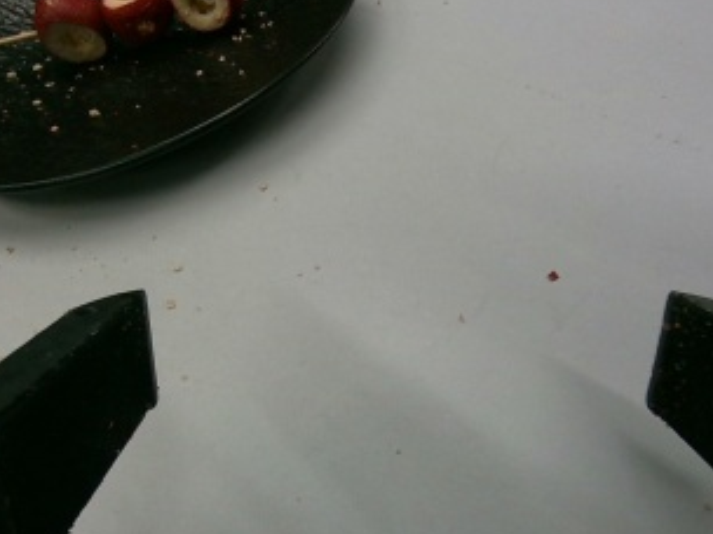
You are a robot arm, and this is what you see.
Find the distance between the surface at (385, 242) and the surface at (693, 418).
I'd say 9 cm.

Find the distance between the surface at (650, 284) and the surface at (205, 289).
I'd say 12 cm.

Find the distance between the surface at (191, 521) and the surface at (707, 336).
I'd say 11 cm.

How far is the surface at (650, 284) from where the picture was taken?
I'd say 13 cm.

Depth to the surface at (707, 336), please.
It's 8 cm away.

